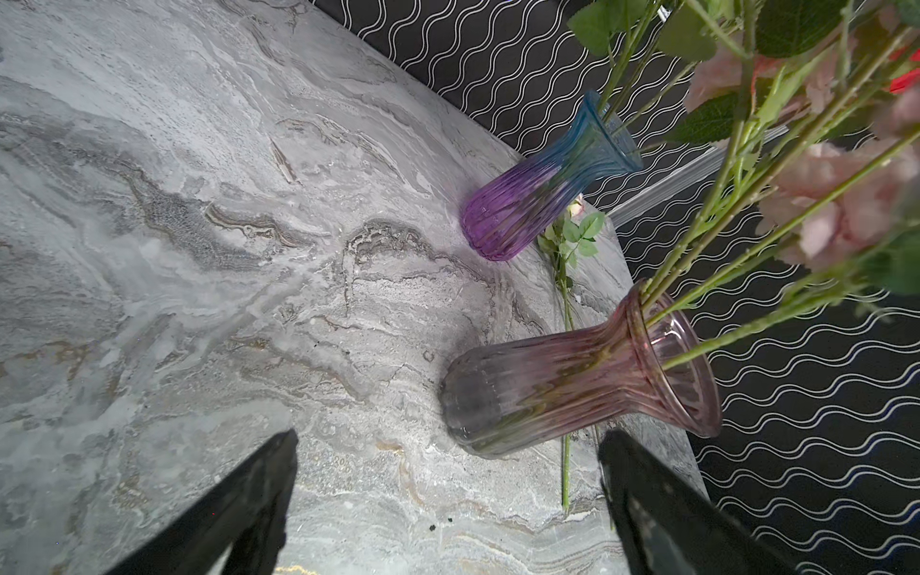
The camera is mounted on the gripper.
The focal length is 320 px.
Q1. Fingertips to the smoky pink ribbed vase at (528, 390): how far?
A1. It's 18.2 centimetres.

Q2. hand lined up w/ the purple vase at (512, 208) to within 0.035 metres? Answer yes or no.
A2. No.

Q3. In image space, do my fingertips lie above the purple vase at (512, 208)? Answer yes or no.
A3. No.

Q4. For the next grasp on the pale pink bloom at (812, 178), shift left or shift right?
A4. Going by the photo, right.

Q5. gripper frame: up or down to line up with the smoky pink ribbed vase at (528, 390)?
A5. Move down.

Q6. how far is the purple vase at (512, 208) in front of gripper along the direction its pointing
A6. 34.5 centimetres from the fingertips.

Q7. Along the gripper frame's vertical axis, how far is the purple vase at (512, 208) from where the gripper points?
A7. You'd move 3.1 centimetres down.

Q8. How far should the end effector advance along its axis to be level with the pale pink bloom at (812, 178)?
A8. Close to 11.8 centimetres.

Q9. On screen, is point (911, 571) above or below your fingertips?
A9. In the camera image, point (911, 571) is below the fingertips.

